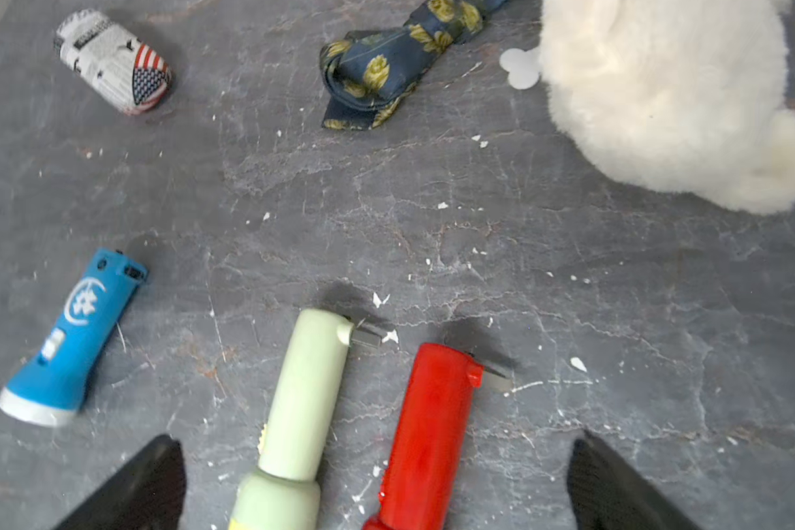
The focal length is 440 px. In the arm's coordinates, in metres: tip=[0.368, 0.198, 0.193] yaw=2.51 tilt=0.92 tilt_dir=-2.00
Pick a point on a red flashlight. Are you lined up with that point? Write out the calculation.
Red flashlight: pixel (424, 443)
Where the gripper would land if it went straight down: (461, 435)
Error right in the image ≈ -0.018 m
Error up in the image ≈ -0.004 m
Image right, in the arm's axes = (cos(yaw), sin(yaw)) = (cos(2.51), sin(2.51)) = (-0.807, 0.590)
Image up, in the arm's axes = (-sin(yaw), cos(yaw)) = (-0.590, -0.807)
Move = error right * image right + error up * image up = -0.018 * (-0.807, 0.590) + (-0.004) * (-0.590, -0.807) = (0.017, -0.007) m
Target = tip + move = (0.368, 0.198) + (0.017, -0.007) = (0.385, 0.191) m
Length of the move = sqrt(0.017^2 + (-0.007)^2) = 0.018 m
Lined up (within 0.02 m)? 0.018 < 0.02, so yes
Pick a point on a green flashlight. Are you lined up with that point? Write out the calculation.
Green flashlight: pixel (301, 409)
Where the gripper would land if it went straight down: (461, 435)
Error right in the image ≈ -0.089 m
Error up in the image ≈ 0.012 m
Image right, in the arm's axes = (cos(yaw), sin(yaw)) = (cos(2.51), sin(2.51)) = (-0.807, 0.590)
Image up, in the arm's axes = (-sin(yaw), cos(yaw)) = (-0.590, -0.807)
Move = error right * image right + error up * image up = -0.089 * (-0.807, 0.590) + 0.012 * (-0.590, -0.807) = (0.065, -0.062) m
Target = tip + move = (0.368, 0.198) + (0.065, -0.062) = (0.433, 0.136) m
Length of the move = sqrt(0.065^2 + (-0.062)^2) = 0.090 m
Lined up (within 0.02 m)? 0.090 >= 0.02, so no
